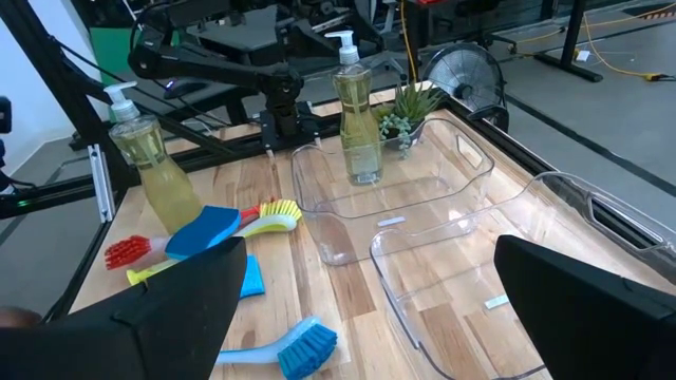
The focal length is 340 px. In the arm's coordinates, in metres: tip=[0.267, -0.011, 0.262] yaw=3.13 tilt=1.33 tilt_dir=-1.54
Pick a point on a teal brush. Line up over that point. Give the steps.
Teal brush: pixel (301, 349)
Going straight down, the gripper lands: below the image
Gap right in the image ≈ -0.099 m
Gap up in the image ≈ 0.114 m
Image right, in the arm's axes = (cos(yaw), sin(yaw)) = (cos(3.13), sin(3.13)) = (-1.000, 0.012)
Image up, in the arm's axes = (-sin(yaw), cos(yaw)) = (-0.012, -1.000)
Move = gap right × image right + gap up × image up = -0.099 × (-1.000, 0.012) + 0.114 × (-0.012, -1.000) = (0.098, -0.115) m
New position = tip + move = (0.267, -0.011) + (0.098, -0.115) = (0.365, -0.126) m
Distance to move = √(0.098² + (-0.115)²) = 0.151 m
Lined up already (within 0.02 m)? 0.151 ≥ 0.02, so no
